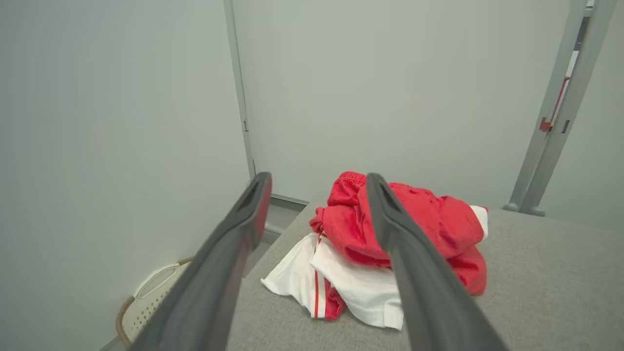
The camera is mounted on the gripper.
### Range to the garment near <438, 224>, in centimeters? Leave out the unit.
27.0

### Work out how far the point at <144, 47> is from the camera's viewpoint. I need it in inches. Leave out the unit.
18.1

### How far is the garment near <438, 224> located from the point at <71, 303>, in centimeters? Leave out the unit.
65.4

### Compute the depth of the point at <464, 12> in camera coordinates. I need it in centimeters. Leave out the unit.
57.6

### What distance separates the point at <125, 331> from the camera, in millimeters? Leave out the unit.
493

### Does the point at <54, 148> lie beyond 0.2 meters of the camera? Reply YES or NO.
YES

